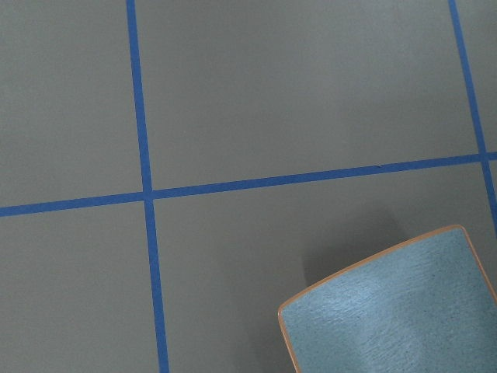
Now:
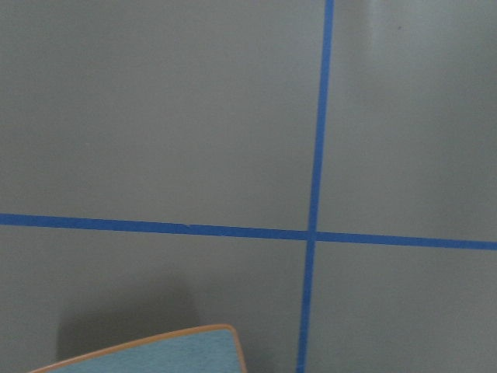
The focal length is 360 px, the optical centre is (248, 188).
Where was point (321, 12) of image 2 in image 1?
out of view
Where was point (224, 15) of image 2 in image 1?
out of view
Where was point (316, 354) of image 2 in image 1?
out of view
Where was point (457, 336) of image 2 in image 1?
out of view
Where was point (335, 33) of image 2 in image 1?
out of view
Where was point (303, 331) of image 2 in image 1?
out of view
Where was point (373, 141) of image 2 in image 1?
out of view
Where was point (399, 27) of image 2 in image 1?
out of view
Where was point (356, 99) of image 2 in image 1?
out of view
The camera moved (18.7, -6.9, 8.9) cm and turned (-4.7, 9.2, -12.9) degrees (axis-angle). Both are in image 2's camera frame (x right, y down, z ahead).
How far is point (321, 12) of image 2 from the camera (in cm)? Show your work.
Match in image 1: out of view, so can't triangulate
Depth by eye ≈ 39.9 cm
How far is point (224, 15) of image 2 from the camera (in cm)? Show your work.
Match in image 1: out of view, so can't triangulate
Depth by eye ≈ 37.2 cm
